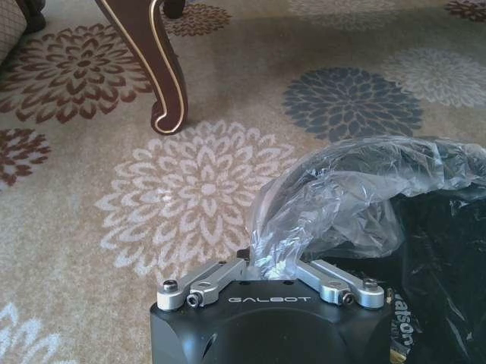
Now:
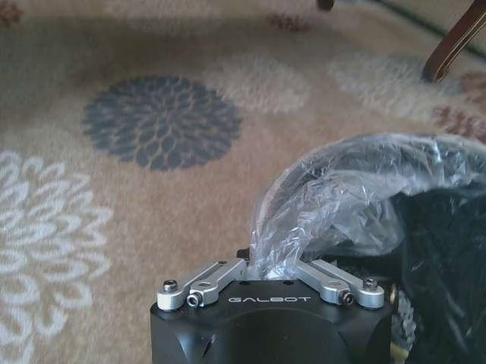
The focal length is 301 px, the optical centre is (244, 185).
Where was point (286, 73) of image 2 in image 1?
[470, 66]
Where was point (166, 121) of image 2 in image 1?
[351, 108]
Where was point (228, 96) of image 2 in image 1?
[408, 88]
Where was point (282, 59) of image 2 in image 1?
[466, 52]
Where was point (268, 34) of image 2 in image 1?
[448, 25]
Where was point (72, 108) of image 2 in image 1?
[275, 92]
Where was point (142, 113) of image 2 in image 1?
[330, 100]
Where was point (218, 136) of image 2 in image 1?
[399, 125]
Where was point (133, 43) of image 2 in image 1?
[316, 38]
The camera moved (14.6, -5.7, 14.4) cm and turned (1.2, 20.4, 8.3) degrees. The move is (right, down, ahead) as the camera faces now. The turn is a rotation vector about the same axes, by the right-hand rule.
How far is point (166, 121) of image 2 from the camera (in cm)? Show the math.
Same point in image 1: (351, 108)
Lens distortion: small
Without the rotation = (351, 108) rotated by (-1.2, -20.4, -8.3) degrees = (229, 112)
Parallax in x = 229 - 166 = 63 px
Pixels from centre = 229 - 244 = -15 px
Depth = (focal length * move right - pixels from centre * move ahead) / parallax = (301 * 14.6 - (-15) * 14.4) / 63 = (4394.6 - (-216)) / 63 = 4610.6 / 63 = 73.2 cm
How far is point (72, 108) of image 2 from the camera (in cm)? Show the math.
Same point in image 1: (275, 92)
Lens distortion: small
Without the rotation = (275, 92) rotated by (-1.2, -20.4, -8.3) degrees = (153, 100)
Parallax in x = 153 - 72 = 81 px
Pixels from centre = 153 - 244 = -91 px
Depth = (focal length * move right - pixels from centre * move ahead) / parallax = (301 * 14.6 - (-91) * 14.4) / 81 = (4394.6 - (-1310.4)) / 81 = 5705 / 81 = 70.4 cm
